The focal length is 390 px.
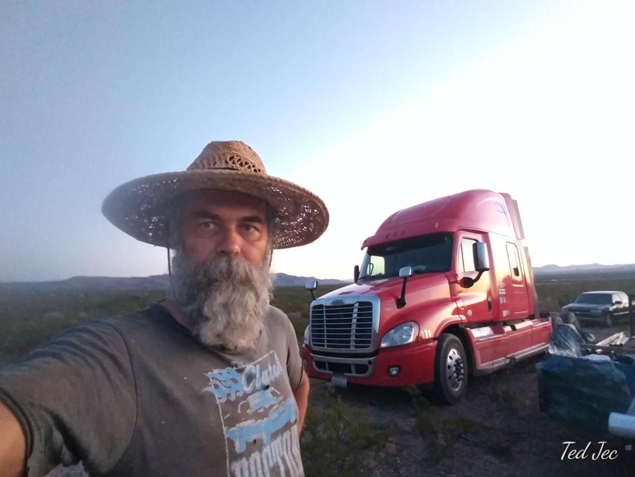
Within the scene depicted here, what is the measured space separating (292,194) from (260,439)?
115 centimetres

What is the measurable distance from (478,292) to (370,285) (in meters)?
1.83

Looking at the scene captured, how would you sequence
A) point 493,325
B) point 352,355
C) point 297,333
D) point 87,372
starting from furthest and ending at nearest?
1. point 297,333
2. point 493,325
3. point 352,355
4. point 87,372

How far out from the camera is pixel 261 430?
4.86ft

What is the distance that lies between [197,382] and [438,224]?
5463mm

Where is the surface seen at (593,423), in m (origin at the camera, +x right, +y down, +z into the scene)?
(2.68, 1.79, 3.79)

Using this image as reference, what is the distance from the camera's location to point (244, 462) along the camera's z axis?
1.37 metres

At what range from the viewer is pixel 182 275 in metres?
1.67

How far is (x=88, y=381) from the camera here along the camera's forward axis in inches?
44.8

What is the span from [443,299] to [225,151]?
15.4ft

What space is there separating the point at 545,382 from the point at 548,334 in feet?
15.8

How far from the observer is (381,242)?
6.88 meters

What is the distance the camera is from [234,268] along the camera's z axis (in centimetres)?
169

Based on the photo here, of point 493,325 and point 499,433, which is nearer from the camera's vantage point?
point 499,433

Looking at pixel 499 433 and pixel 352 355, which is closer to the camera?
pixel 499 433

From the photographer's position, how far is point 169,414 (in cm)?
125

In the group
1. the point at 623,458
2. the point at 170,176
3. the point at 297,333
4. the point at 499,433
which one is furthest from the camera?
the point at 297,333

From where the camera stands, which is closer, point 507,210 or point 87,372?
point 87,372

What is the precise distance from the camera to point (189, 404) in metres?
1.31

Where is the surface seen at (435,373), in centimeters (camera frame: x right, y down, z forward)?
(159, 183, 527)

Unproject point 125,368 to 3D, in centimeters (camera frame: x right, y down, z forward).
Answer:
(-61, 41, 124)

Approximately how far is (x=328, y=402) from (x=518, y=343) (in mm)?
3710

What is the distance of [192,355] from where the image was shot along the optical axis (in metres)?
1.44
